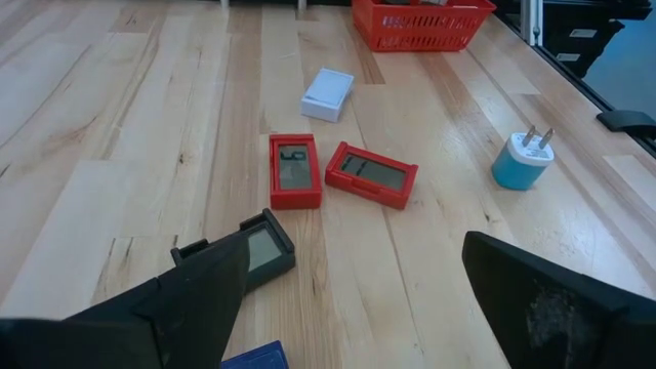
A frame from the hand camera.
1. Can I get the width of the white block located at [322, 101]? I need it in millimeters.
35 millimeters
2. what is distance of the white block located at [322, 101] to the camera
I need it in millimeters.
294 millimeters
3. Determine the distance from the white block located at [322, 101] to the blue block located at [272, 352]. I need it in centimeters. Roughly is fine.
21 centimeters
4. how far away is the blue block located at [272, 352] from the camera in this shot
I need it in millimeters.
160 millimeters
